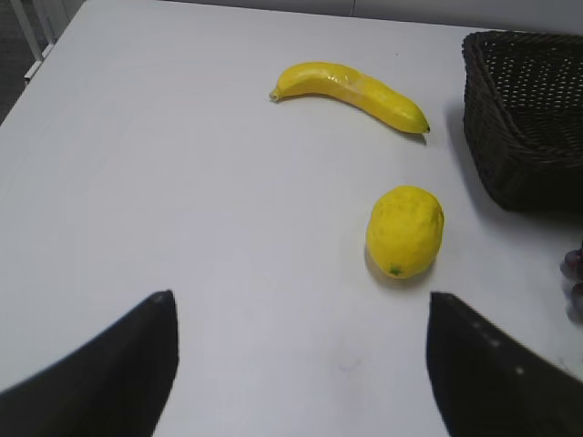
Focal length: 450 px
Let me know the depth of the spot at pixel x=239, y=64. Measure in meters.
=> About 0.594 m
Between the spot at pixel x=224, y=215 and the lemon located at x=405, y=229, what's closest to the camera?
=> The lemon located at x=405, y=229
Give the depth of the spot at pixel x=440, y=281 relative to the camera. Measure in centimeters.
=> About 40.7 cm
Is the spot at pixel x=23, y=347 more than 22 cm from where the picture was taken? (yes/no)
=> Yes
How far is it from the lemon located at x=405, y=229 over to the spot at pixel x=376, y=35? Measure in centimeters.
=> About 39.6 cm
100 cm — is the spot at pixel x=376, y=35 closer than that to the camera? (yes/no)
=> Yes
